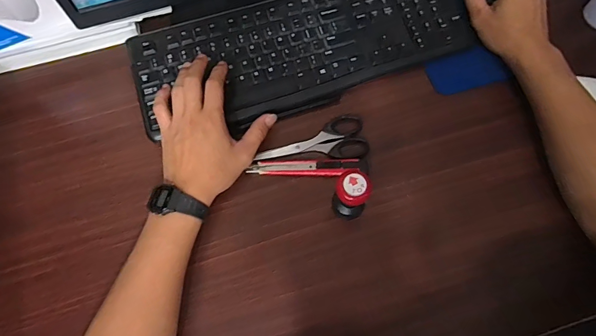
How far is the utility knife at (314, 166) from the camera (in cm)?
46.2
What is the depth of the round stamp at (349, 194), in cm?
40.8
